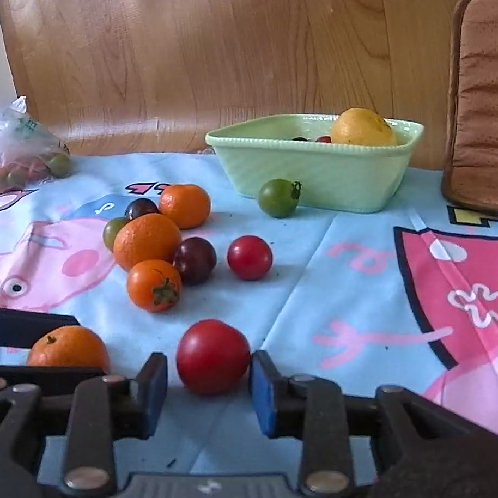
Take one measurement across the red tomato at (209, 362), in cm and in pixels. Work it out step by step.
True span ≈ 2.9 cm
Edge pixels: (193, 394), (229, 325)
Apparent span = √((229 - 193)² + (394 - 325)²) = 78 px
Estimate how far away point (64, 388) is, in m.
0.137
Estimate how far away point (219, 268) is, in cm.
24.1
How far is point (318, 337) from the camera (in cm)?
17.7
